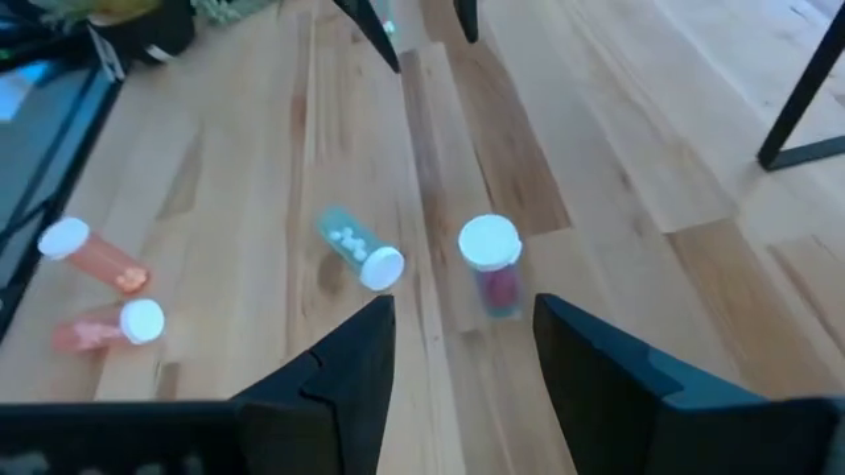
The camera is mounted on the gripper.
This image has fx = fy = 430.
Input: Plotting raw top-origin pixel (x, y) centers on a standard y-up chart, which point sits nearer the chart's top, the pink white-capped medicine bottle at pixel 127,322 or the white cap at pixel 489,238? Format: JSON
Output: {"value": "the pink white-capped medicine bottle"}
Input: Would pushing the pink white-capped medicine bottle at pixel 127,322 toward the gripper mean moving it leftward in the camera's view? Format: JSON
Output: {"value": "no"}
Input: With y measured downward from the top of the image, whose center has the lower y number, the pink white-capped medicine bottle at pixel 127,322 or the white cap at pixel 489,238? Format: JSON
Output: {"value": "the white cap"}
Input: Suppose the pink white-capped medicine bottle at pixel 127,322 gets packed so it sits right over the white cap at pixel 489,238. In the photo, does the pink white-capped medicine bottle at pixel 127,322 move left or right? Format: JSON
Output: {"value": "right"}
